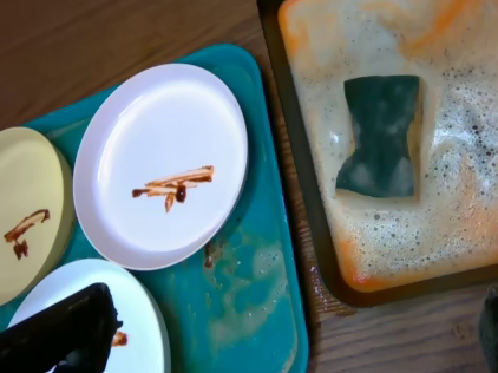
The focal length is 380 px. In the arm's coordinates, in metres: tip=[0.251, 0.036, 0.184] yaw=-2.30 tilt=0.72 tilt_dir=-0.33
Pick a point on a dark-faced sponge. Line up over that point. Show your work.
Dark-faced sponge: at (375, 174)
Spot straight below the gripper: (382, 272)
Error right in the picture ≈ 0.001 m
Error up in the picture ≈ 0.065 m
Picture right, in the arm's axes = (cos(yaw), sin(yaw)) = (cos(-2.30), sin(-2.30)) = (-0.666, -0.746)
Picture up, in the arm's axes = (-sin(yaw), cos(yaw)) = (0.746, -0.666)
Move = error right · picture right + error up · picture up = 0.001 · (-0.666, -0.746) + 0.065 · (0.746, -0.666) = (0.048, -0.044) m
Goal = tip + move = (0.251, 0.036) + (0.048, -0.044) = (0.299, -0.008) m
Length of the move = √(0.048² + (-0.044)²) = 0.065 m
Lined up already (within 0.02 m)? 0.065 ≥ 0.02, so no
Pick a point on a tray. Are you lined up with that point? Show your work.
Tray: at (225, 295)
Spot straight below the gripper: (382, 272)
Error right in the picture ≈ -0.124 m
Error up in the picture ≈ -0.021 m
Picture right, in the arm's axes = (cos(yaw), sin(yaw)) = (cos(-2.30), sin(-2.30)) = (-0.666, -0.746)
Picture up, in the arm's axes = (-sin(yaw), cos(yaw)) = (0.746, -0.666)
Move = error right · picture right + error up · picture up = -0.124 · (-0.666, -0.746) + (-0.021) · (0.746, -0.666) = (0.067, 0.106) m
Goal = tip + move = (0.251, 0.036) + (0.067, 0.106) = (0.318, 0.142) m
Length of the move = √(0.067² + 0.106²) = 0.125 m
Lined up (within 0.02 m)? 0.125 ≥ 0.02, so no
